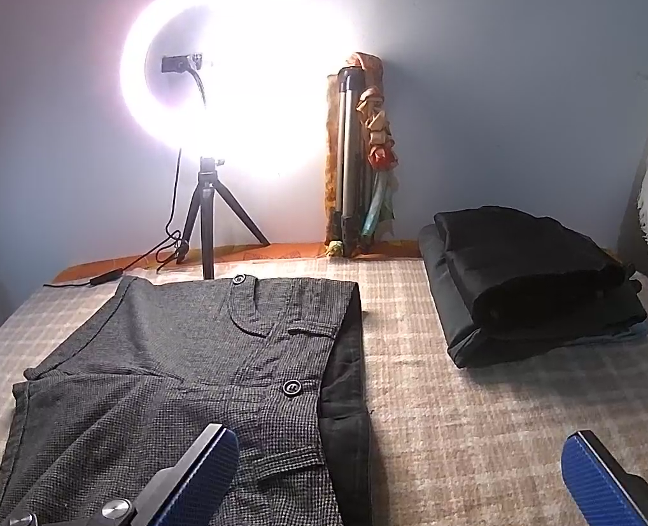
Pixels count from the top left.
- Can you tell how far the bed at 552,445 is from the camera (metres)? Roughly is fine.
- 0.27 m
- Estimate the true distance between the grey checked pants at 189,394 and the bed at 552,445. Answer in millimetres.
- 333 mm
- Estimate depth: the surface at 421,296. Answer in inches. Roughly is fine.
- 20 in
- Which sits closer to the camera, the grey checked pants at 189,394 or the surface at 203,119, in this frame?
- the grey checked pants at 189,394
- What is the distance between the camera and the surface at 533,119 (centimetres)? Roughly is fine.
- 57 cm
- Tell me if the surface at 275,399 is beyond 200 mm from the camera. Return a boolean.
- true
